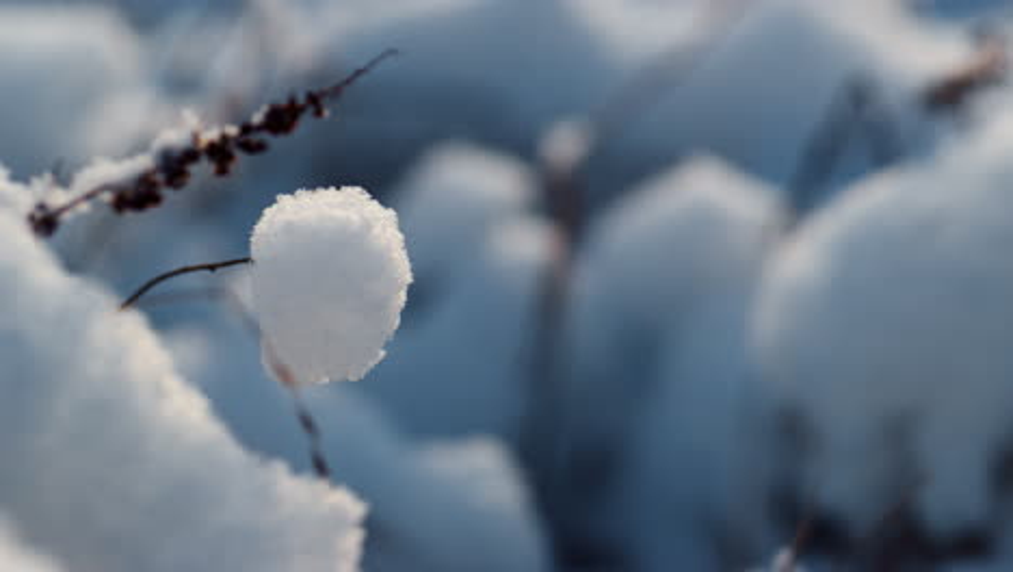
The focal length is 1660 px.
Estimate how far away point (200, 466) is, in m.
0.282
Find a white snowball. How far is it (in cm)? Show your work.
Location: (327, 280)
Edge pixels: (327, 189), (330, 378)
Size in the image = sqrt((330 - 327)^2 + (378 - 189)^2) = 189 px
Physical size ≈ 2.9 cm
Depth = focal length * physical size / size in the image = 1660 * 2.9 / 189 = 25.5 cm
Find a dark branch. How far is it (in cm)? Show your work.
Location: (206, 150)
Edge pixels: (33, 228), (397, 50)
Size in the image = sqrt((397 - 33)^2 + (228 - 50)^2) = 405 px
Physical size ≈ 6.8 cm
Depth = focal length * physical size / size in the image = 1660 * 6.8 / 405 = 27.9 cm
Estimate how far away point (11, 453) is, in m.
0.264
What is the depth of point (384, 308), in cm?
25.3
